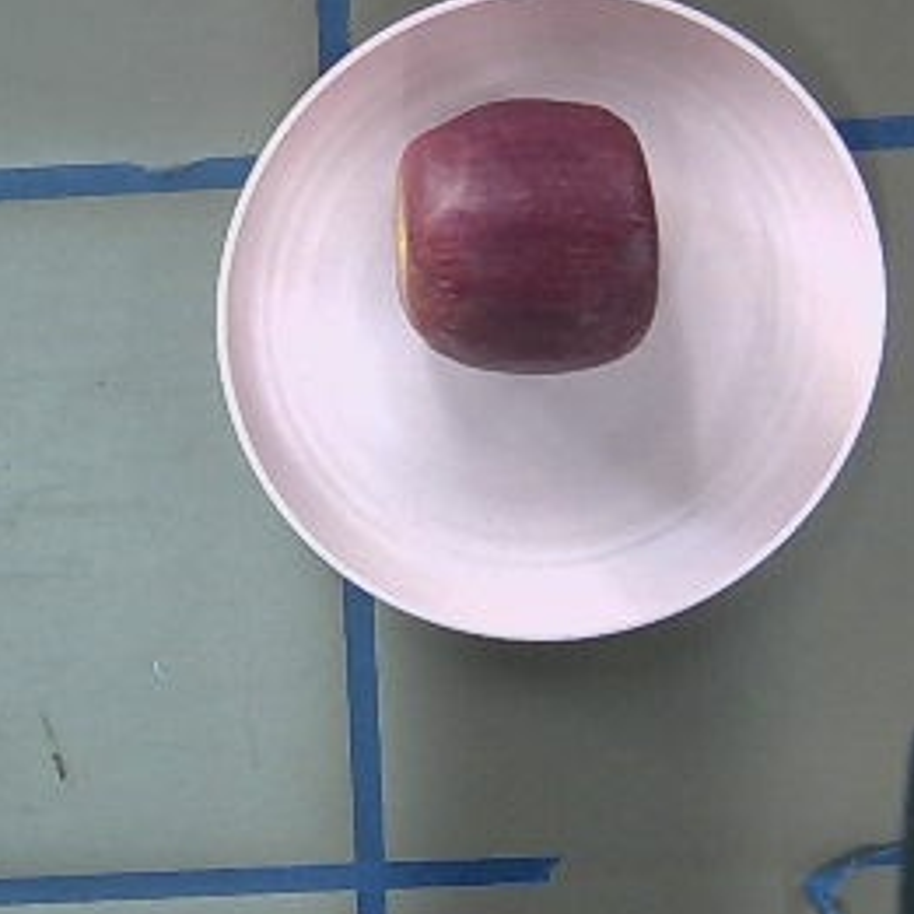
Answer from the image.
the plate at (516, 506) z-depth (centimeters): 51.8
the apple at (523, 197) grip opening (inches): 2.7
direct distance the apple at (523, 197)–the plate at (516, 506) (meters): 0.127
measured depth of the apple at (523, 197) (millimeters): 426
